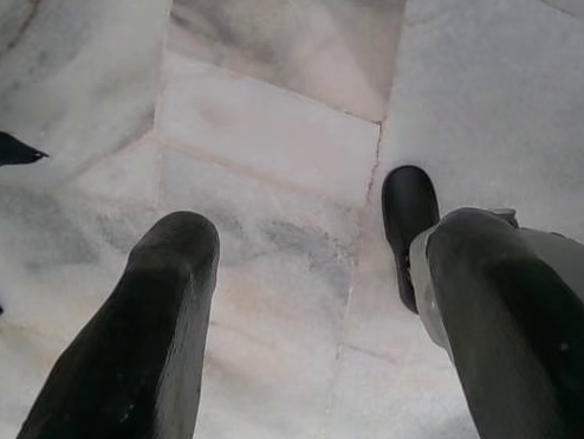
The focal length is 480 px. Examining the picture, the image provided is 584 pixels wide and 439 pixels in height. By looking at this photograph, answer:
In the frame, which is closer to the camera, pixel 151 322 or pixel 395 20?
pixel 151 322

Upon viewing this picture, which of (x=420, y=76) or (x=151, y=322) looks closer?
(x=151, y=322)

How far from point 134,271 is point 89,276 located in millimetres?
658

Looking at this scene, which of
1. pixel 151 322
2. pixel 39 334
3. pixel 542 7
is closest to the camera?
pixel 151 322

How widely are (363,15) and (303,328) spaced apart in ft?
1.371

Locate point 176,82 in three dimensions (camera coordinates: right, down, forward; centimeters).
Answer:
(-15.4, -18.2, 62.9)

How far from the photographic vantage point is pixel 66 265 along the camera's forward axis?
0.673m

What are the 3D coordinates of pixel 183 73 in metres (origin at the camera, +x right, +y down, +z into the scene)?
(-0.144, -0.193, 0.627)

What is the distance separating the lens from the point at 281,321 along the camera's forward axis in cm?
65.7

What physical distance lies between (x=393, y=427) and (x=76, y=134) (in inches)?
23.45

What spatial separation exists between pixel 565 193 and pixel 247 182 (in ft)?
1.329

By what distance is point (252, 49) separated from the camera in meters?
0.614

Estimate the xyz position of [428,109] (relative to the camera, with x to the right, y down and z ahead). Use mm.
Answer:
(172, -138, 597)

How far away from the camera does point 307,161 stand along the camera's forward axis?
2.038 ft

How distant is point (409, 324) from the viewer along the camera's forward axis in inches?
24.80

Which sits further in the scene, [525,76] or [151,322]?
[525,76]

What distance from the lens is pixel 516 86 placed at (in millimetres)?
584

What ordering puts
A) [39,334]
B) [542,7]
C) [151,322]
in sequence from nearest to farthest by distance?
[151,322] < [542,7] < [39,334]

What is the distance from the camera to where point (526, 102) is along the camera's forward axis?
0.586 meters

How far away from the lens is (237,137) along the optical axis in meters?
0.628

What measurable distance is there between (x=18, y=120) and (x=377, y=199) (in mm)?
512

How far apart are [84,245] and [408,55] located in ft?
1.666

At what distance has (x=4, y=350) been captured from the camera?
2.297 ft
